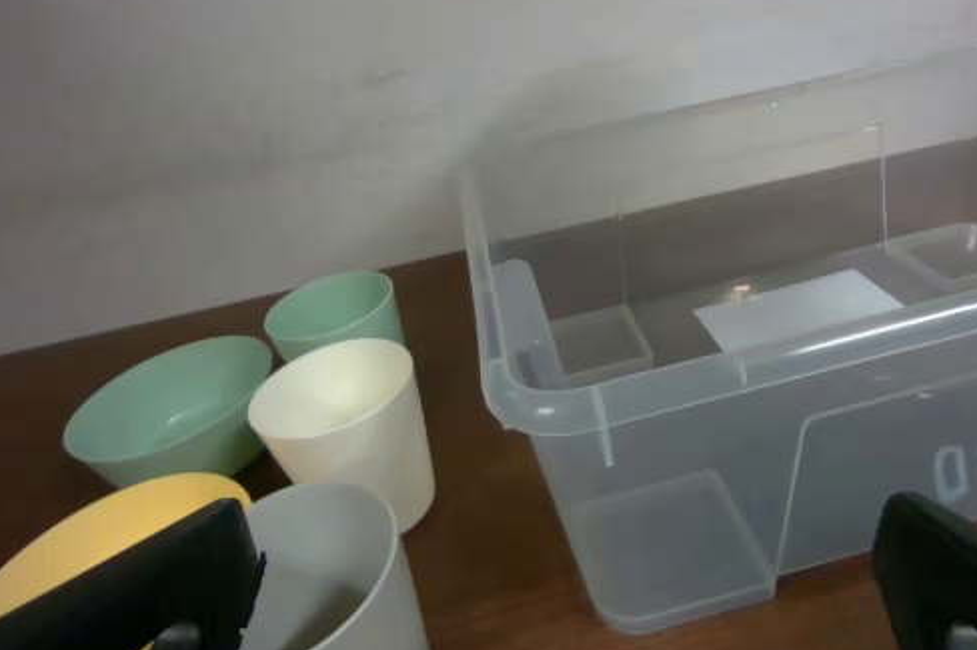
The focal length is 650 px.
Operator: Is the green bowl located at (x=159, y=427) left or right of the robot hand? Tell me briefly.
Robot: The green bowl located at (x=159, y=427)? left.
Operator: how far till the fingertips are even with the container located at (x=825, y=307)
Tell me briefly.
Robot: Approximately 31.9 cm.
Operator: how far ahead of the gripper tips is the green bowl located at (x=159, y=427) along its axis
Tell me briefly.
Robot: 28.1 cm more.
Operator: Tell me how much farther the gripper must advance to line up with the yellow bowl located at (x=155, y=503). Tell me briefly.
Robot: 16.8 cm from the fingertips.
Operator: sideways offset the yellow bowl located at (x=155, y=503) vs gripper
Reply in plain English.
Robot: For the yellow bowl located at (x=155, y=503): 20.4 cm to the left.
